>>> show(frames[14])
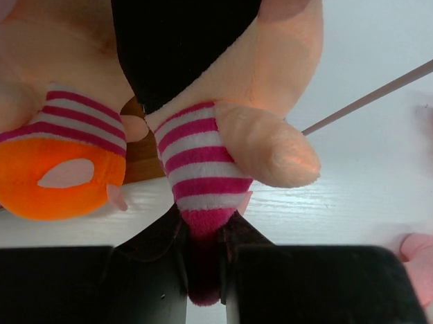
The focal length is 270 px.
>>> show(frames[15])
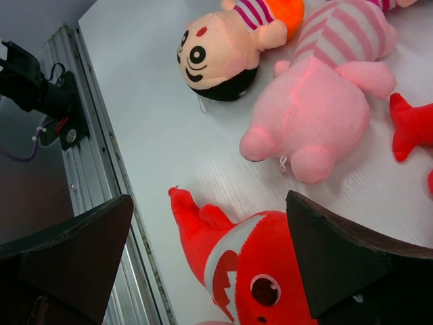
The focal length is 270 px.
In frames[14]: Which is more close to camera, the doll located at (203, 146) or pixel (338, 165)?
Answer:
The doll located at (203, 146)
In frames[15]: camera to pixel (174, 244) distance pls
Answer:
35.7 cm
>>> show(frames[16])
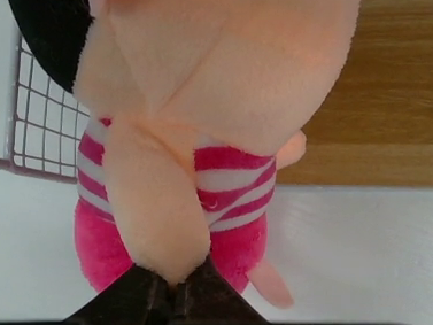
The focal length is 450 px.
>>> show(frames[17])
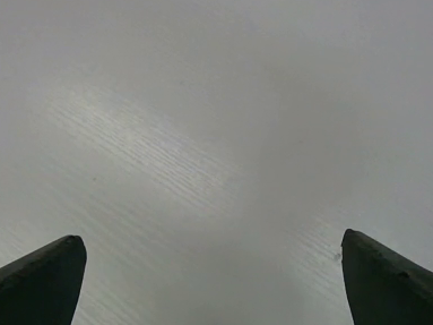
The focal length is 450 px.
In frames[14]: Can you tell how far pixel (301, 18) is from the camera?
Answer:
9.6 cm
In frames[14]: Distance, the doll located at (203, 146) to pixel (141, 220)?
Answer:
16.9 cm
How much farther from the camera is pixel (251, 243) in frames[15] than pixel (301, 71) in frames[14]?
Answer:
10.9 cm
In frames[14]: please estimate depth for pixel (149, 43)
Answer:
10.2 cm
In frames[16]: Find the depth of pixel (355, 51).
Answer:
21.1 cm
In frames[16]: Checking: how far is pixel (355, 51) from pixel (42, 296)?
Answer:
20.8 cm
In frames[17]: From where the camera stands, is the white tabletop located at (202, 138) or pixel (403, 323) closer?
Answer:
Pixel (403, 323)
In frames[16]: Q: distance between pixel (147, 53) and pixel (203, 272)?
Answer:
5.2 cm
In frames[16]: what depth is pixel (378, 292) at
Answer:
20.4 cm
